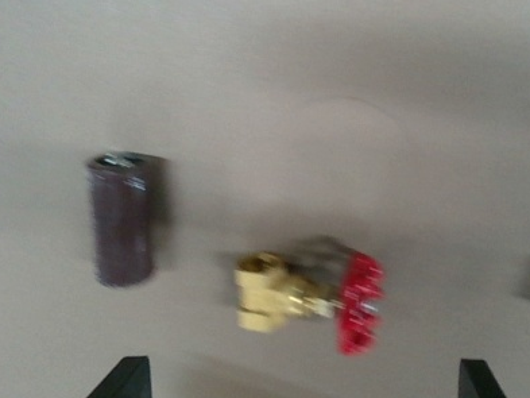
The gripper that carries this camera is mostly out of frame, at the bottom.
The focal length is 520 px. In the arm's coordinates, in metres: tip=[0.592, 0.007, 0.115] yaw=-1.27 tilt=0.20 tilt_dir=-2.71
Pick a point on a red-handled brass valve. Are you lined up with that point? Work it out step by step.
Red-handled brass valve: pixel (313, 296)
Spot straight below the gripper: (311, 241)
Offset right in the image ≈ 0.000 m
Offset up in the image ≈ -0.020 m
Image right, in the arm's axes = (cos(yaw), sin(yaw)) = (cos(-1.27), sin(-1.27)) = (0.296, -0.955)
Image up, in the arm's axes = (-sin(yaw), cos(yaw)) = (0.955, 0.296)
Move = offset right * image right + offset up * image up = 0.000 * (0.296, -0.955) + (-0.020) * (0.955, 0.296) = (-0.019, -0.006) m
New position = tip + move = (0.592, 0.007) + (-0.019, -0.006) = (0.573, 0.001) m
Distance to move = sqrt((-0.019)^2 + (-0.006)^2) = 0.01992 m
Lined up (within 0.02 m)? 0.01992 < 0.02, so yes
